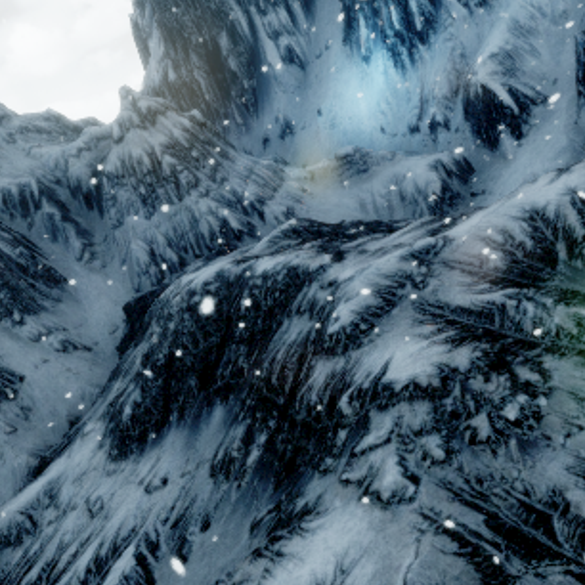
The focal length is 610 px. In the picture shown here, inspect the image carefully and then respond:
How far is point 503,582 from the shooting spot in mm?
4291

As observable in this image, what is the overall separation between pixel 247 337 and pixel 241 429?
1.60 m

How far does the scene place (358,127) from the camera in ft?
77.8

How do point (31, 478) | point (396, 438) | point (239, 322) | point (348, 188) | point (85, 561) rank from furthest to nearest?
point (348, 188) > point (31, 478) > point (239, 322) > point (85, 561) > point (396, 438)

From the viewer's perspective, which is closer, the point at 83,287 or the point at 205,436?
the point at 205,436

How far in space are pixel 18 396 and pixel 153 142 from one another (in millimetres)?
7666

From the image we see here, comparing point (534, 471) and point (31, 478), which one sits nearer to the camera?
point (534, 471)

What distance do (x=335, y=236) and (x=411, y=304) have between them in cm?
572

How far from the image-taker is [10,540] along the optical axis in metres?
10.9

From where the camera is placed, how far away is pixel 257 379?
8.83 meters

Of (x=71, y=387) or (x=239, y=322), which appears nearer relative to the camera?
(x=239, y=322)

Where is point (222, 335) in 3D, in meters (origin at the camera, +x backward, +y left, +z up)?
(-10.29, 1.04, -0.62)

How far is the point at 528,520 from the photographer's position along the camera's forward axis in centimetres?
452

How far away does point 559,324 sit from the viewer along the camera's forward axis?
5.76 metres

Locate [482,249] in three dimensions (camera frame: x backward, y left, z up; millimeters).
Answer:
(-7338, -2377, 540)

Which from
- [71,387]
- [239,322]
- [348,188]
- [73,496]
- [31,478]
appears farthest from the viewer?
[348,188]

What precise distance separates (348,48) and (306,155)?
16.7 feet

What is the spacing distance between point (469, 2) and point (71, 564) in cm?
1923

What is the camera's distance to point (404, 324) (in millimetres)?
6853

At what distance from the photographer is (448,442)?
5287 millimetres

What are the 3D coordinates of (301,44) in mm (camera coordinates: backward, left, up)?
(-28372, -441, 11955)

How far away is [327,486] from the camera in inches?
240

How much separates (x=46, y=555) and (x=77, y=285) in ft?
29.9
